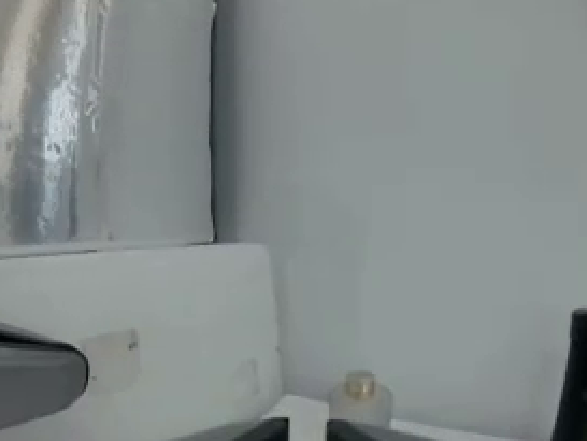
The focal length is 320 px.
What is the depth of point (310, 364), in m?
0.454
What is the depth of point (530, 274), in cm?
31.0
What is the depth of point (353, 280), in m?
0.413
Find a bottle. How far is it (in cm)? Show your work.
Position in the image: (360, 392)
Edge pixels: (333, 391), (392, 403)
Size in the image = √((392 − 333)² + (403 − 391)²) = 60 px
True size ≈ 6.2 cm
Depth = focal length × true size / size in the image = 320 × 6.2 / 60 = 33.1 cm
